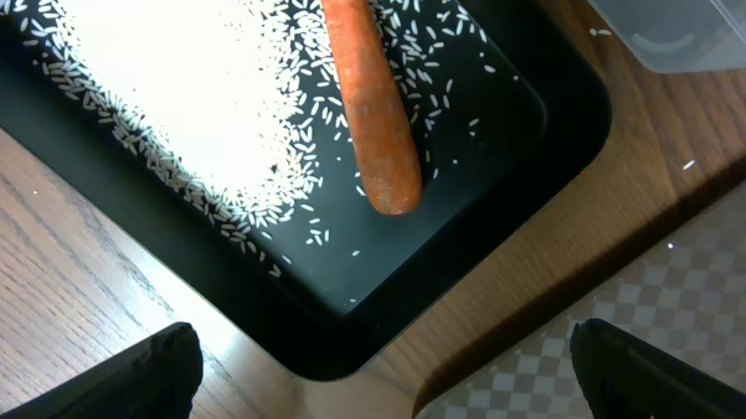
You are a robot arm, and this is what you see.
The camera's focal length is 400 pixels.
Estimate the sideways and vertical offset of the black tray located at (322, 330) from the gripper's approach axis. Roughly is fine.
3 centimeters left; 9 centimeters down.
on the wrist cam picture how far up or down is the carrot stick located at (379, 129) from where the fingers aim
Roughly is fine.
2 centimeters up.
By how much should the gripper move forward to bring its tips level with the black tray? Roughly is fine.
10 centimeters.
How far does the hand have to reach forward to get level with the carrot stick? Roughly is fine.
10 centimeters.
